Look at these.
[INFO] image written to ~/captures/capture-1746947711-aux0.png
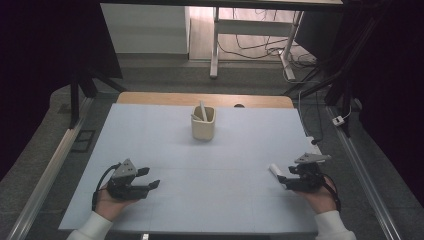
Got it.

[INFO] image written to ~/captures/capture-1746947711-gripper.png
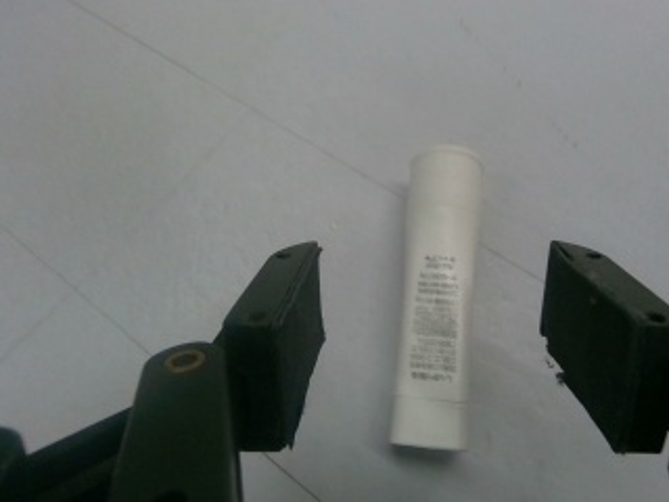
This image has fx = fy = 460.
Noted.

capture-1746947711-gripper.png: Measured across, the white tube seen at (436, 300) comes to 2 cm.
